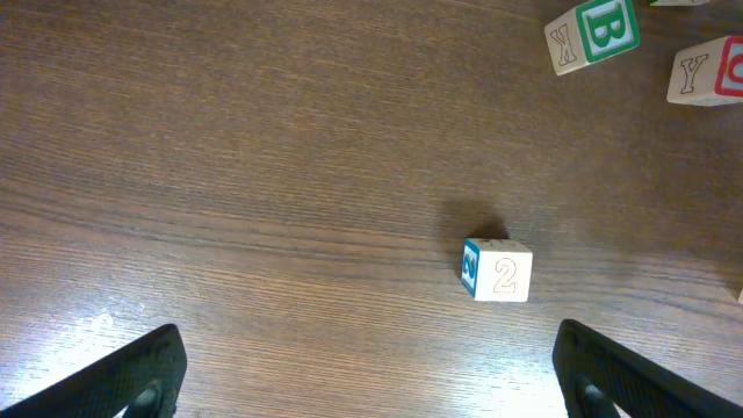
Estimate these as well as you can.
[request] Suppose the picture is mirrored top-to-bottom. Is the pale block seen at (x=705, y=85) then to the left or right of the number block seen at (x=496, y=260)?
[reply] Right.
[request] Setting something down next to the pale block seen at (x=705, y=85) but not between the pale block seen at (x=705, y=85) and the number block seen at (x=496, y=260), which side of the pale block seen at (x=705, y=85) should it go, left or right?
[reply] Right.
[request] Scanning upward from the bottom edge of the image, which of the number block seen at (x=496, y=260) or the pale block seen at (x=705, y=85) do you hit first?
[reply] The number block.
